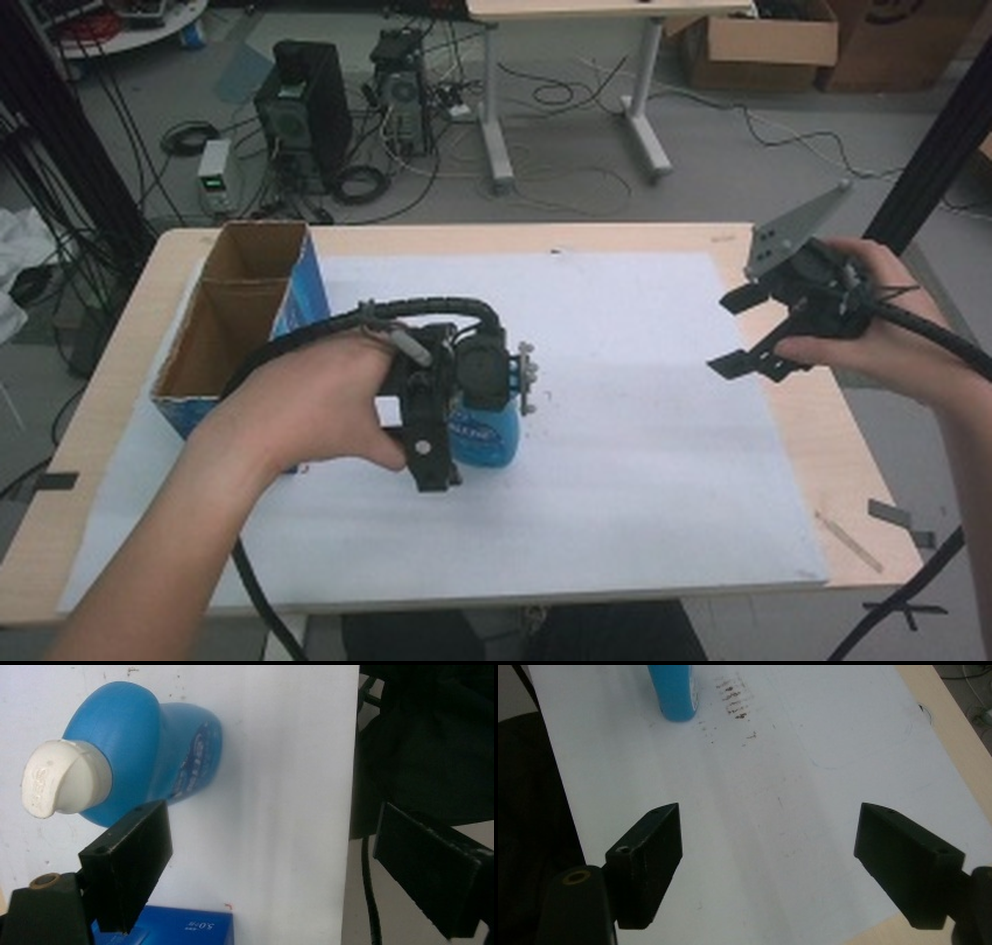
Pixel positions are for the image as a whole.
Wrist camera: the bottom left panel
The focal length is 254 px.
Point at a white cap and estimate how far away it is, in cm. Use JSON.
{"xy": [62, 780], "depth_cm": 10.4}
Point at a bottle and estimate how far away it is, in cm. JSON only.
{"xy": [148, 747], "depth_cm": 13.4}
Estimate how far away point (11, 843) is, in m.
0.364
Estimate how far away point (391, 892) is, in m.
1.034
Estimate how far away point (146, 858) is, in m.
0.081
